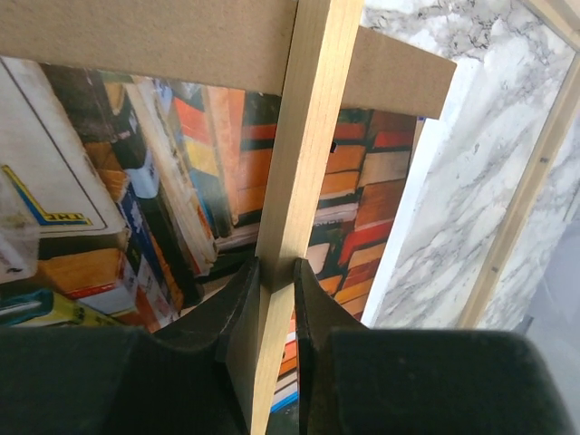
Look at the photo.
The range from the camera to the point at x=259, y=262 is 14.4 centimetres.
Looking through the camera, the point at x=117, y=159 is about 10.2 centimetres away.
The distance from the camera to the point at x=462, y=82 comes out to 20.7 centimetres.
Between the point at x=35, y=246 and the point at x=459, y=39, the nearer to the camera turns out to be the point at x=35, y=246.
Relative to the camera, the point at x=162, y=136 sits at a depth of 10.7 centimetres.
Relative to the camera, the point at x=246, y=93 sits at a depth of 12.0 centimetres.
The actual distance between the point at x=162, y=136 and the point at x=259, y=262 is close to 6.2 centimetres.
The segment joining the point at x=35, y=246 and the point at x=117, y=159 has a length of 3.3 centimetres.
